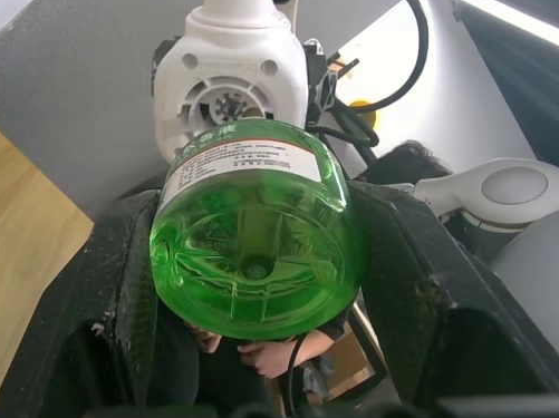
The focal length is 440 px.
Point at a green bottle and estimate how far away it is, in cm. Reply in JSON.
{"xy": [258, 249], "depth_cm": 8.7}
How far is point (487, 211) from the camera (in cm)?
29.2
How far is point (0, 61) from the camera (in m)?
0.69
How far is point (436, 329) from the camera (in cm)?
6.1
